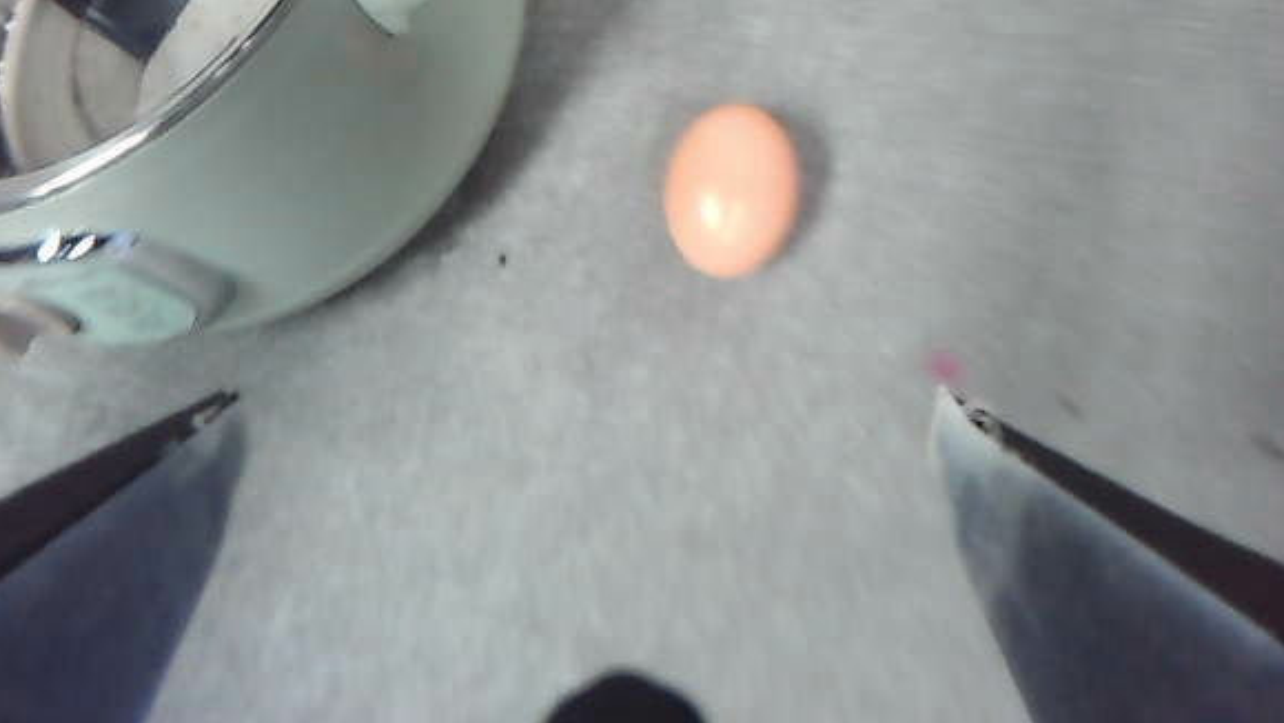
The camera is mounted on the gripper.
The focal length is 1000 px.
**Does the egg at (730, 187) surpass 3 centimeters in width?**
yep

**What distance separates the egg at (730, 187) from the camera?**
roughly 31.8 centimeters

